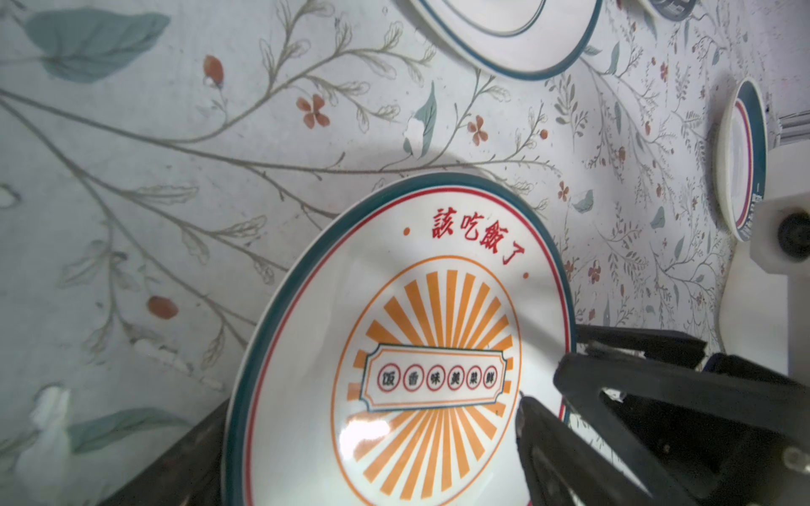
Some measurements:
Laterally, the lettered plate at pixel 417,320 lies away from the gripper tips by 0.014 m right.
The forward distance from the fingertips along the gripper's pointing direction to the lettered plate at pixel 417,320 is 0.035 m.
